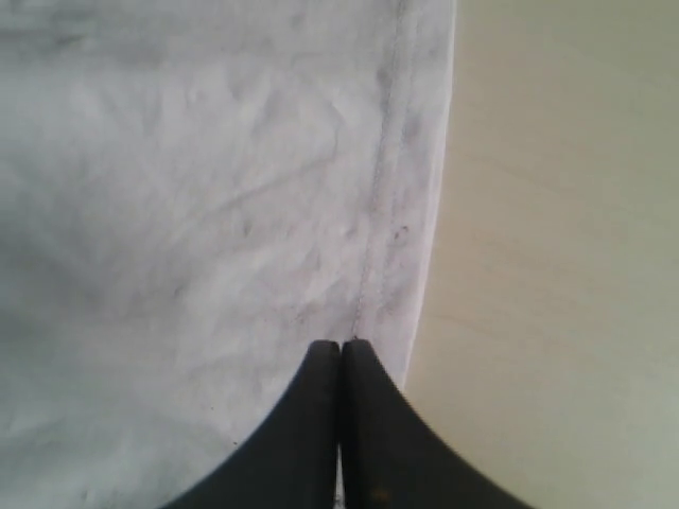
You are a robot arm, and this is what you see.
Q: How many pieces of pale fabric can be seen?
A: There is one piece of pale fabric.
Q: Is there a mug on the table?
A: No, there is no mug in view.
Q: Between the hem seen at (387, 212) and the spot at (597, 146), how far is it (mm)? Just the number.
A: 78
Q: From this vantage point, how far off is the hem seen at (387, 212) (mm)? Just the number.
A: 180
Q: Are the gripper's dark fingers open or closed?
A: The fingers are closed, with their tips together.
